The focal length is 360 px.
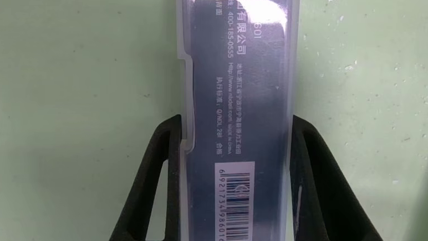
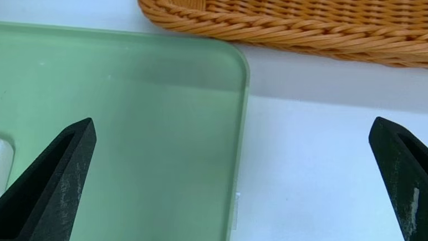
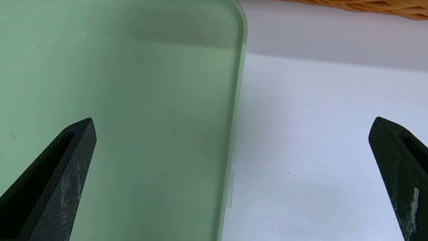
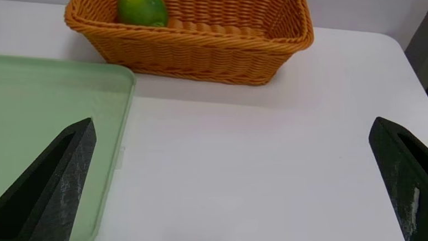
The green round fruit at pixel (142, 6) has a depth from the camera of 47.9 cm.
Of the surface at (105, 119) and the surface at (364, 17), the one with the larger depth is the surface at (364, 17).
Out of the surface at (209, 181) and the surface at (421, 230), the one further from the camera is the surface at (209, 181).
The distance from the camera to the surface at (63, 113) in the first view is 12.6 cm.
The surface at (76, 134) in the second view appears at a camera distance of 10.4 cm.
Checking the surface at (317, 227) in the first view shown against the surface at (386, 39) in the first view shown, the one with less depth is the surface at (317, 227) in the first view shown.
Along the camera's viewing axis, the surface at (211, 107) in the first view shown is 10.6 cm out.
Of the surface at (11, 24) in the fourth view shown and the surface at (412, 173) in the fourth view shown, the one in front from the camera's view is the surface at (412, 173) in the fourth view shown.
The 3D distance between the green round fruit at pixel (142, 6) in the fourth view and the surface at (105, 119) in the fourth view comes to 16.2 cm.
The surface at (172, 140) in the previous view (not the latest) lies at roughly 26.2 cm from the camera.
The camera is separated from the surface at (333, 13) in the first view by 12.2 cm.
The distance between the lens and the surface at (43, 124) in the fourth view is 40.9 cm.
